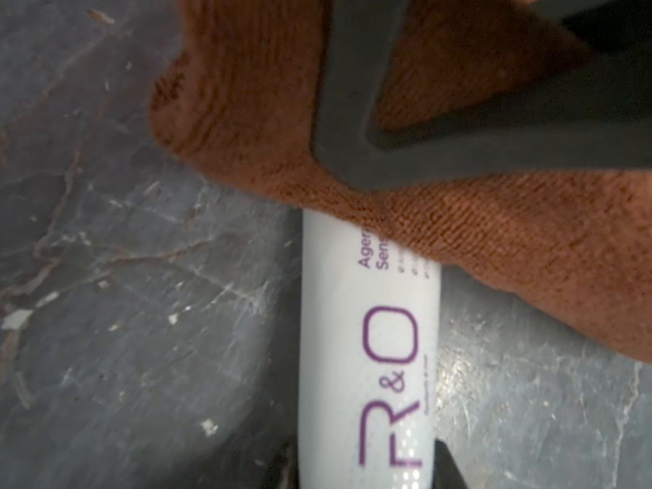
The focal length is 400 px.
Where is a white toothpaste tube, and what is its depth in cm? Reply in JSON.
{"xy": [368, 348], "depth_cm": 8.2}
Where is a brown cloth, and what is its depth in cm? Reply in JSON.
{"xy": [615, 250], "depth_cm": 8.2}
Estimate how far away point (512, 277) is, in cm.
9.6
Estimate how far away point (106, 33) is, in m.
0.109
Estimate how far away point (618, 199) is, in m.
0.075
